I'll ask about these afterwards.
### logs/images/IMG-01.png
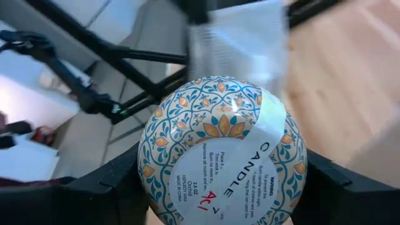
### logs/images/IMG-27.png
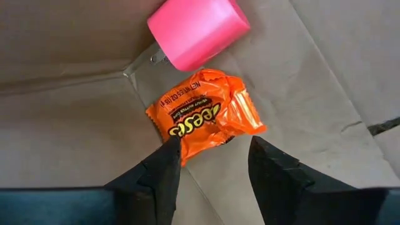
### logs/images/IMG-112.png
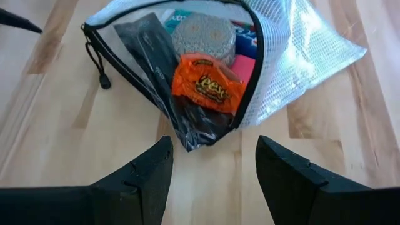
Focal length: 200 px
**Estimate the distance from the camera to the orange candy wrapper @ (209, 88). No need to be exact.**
0.18 meters

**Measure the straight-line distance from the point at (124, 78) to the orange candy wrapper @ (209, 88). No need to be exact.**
0.14 meters

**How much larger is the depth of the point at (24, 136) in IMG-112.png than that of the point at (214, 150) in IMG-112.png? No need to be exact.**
0.05 meters

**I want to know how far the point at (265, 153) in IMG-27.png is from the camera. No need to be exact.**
0.08 meters

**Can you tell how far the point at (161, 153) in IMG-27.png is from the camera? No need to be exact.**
0.08 meters

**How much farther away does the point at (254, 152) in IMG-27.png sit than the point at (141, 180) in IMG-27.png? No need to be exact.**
0.03 meters

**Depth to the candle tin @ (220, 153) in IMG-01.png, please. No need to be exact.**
0.07 meters

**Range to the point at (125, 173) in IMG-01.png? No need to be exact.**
0.06 meters

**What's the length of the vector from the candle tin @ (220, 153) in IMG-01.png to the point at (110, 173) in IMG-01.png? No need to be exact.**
0.04 meters

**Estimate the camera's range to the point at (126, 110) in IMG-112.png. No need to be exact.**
0.25 meters

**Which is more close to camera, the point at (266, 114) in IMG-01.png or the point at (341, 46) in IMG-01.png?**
the point at (266, 114) in IMG-01.png

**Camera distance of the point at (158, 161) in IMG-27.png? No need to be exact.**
0.07 meters

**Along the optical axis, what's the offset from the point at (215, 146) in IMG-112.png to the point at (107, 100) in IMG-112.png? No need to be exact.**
0.05 meters

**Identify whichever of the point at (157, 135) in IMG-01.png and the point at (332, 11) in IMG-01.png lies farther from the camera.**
the point at (332, 11) in IMG-01.png

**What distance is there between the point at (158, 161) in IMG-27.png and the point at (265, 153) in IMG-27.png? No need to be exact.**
0.04 meters

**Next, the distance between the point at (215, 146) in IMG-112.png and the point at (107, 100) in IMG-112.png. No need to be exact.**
0.15 meters

